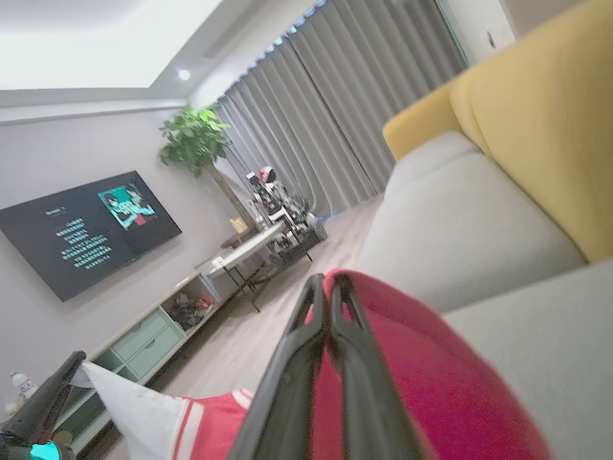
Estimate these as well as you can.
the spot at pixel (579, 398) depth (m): 0.28
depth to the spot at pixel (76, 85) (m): 2.56
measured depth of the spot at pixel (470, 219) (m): 0.80
